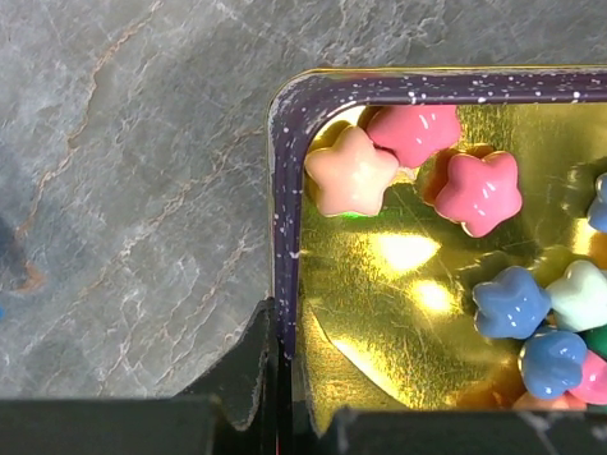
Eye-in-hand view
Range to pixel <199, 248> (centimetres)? 21.9 centimetres
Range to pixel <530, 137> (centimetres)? 15.0 centimetres
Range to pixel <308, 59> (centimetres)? 19.7 centimetres
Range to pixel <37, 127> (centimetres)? 21.4 centimetres
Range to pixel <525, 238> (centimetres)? 16.6 centimetres
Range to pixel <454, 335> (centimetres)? 17.6 centimetres
